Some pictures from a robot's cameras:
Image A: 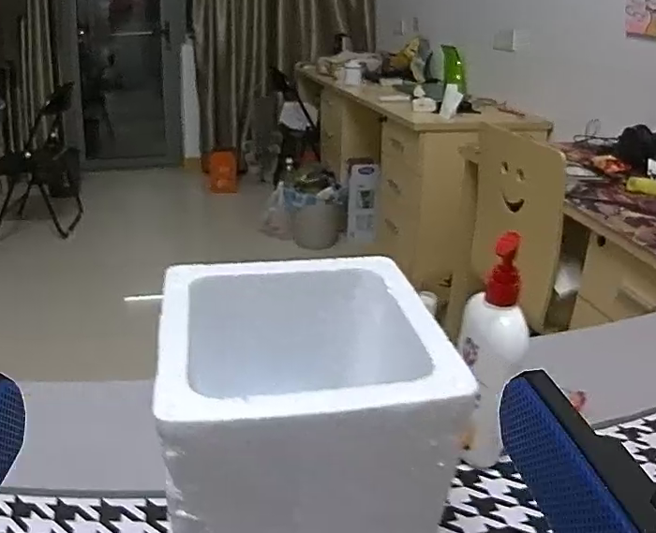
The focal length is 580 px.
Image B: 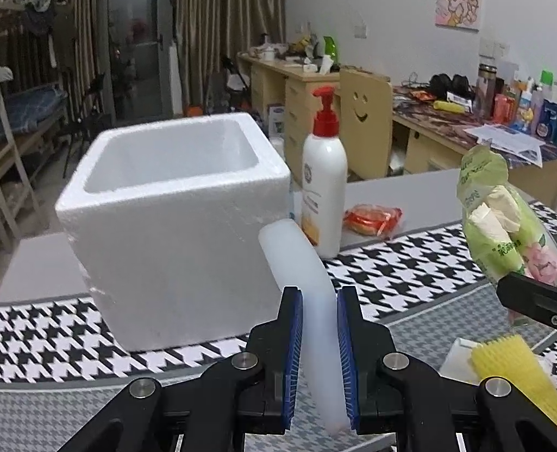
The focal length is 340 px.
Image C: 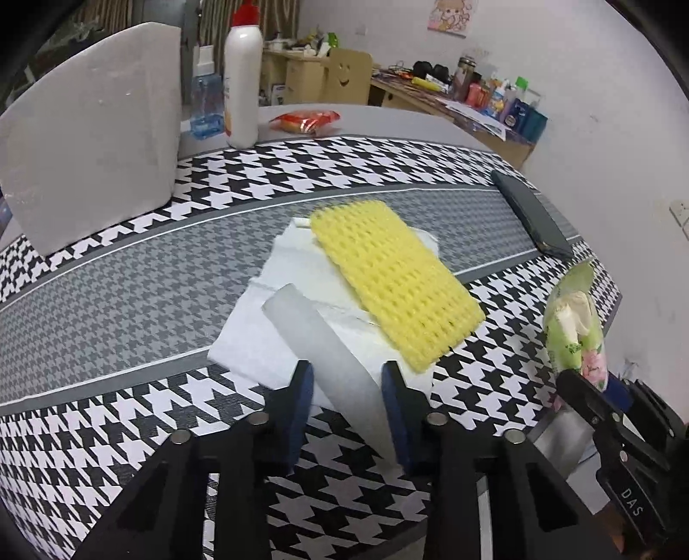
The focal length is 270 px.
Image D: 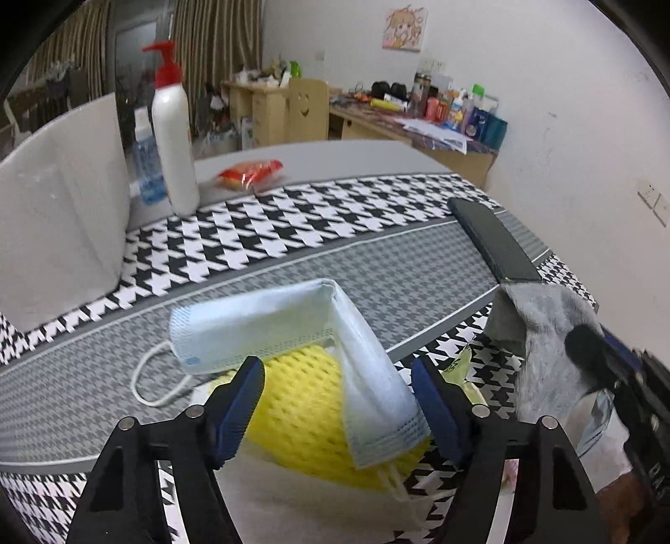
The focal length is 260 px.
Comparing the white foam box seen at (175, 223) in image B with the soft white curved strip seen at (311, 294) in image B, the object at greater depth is the white foam box.
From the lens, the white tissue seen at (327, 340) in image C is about 0.12 meters away.
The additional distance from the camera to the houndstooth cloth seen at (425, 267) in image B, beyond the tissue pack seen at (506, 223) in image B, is 0.24 meters.
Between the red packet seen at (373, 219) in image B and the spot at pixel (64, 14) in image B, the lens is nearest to the red packet seen at (373, 219) in image B.
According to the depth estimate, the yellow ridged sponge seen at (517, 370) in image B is 0.23 meters from the camera.
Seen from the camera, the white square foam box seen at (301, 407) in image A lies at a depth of 0.29 meters.
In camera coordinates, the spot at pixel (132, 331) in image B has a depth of 0.27 meters.
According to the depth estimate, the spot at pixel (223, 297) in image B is 0.27 meters from the camera.
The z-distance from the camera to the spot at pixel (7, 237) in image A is 2.64 meters.
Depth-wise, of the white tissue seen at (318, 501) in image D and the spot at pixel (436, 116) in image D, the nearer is the white tissue seen at (318, 501) in image D.
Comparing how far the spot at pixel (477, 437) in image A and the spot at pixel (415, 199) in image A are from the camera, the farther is the spot at pixel (415, 199) in image A.
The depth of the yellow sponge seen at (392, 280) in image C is 0.14 meters.
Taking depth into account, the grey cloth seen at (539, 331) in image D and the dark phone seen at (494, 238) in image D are 0.22 meters apart.
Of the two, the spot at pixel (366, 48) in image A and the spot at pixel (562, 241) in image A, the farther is the spot at pixel (366, 48) in image A.
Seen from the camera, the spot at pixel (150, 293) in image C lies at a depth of 0.13 meters.
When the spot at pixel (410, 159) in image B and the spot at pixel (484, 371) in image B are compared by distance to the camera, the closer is the spot at pixel (484, 371) in image B.
